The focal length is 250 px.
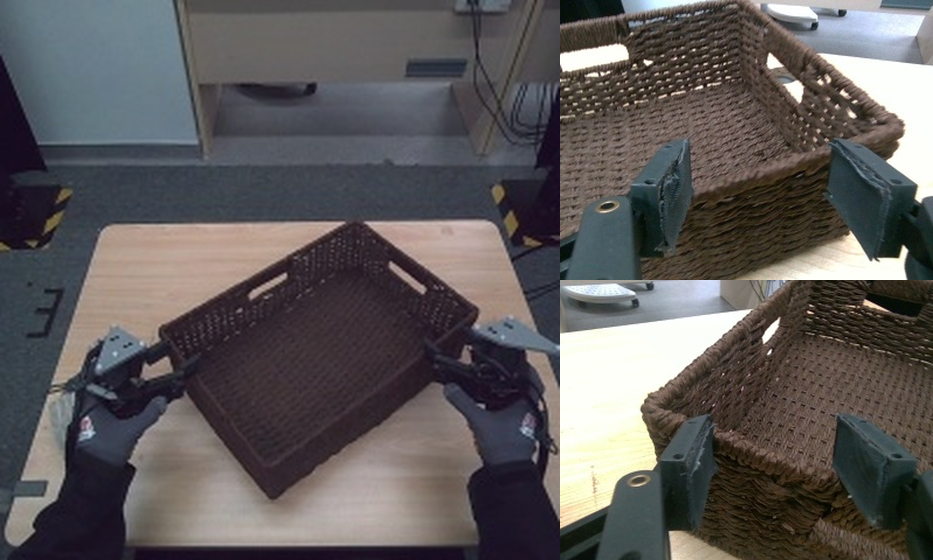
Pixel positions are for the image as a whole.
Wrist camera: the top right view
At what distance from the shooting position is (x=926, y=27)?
1567 mm

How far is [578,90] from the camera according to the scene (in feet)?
1.033

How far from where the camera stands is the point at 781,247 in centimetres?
19.7

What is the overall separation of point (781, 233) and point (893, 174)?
0.409 ft

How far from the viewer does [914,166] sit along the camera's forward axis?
0.272 metres

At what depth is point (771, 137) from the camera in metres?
0.298

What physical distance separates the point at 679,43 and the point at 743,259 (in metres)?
0.267

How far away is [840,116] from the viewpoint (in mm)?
207

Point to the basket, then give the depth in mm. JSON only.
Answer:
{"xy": [608, 135], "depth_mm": 308}

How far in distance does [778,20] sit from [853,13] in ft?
1.972

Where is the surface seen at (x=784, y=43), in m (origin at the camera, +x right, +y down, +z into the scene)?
(0.038, -0.097, 0.257)

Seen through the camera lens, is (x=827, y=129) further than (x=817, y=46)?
No

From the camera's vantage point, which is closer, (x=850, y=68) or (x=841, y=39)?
(x=850, y=68)

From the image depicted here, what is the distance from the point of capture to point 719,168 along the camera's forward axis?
0.881 feet

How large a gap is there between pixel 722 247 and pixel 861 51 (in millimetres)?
1718

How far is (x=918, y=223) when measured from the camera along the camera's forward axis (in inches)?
2.59

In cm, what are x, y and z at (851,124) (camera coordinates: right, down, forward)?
(8.1, -1.2, 19.8)
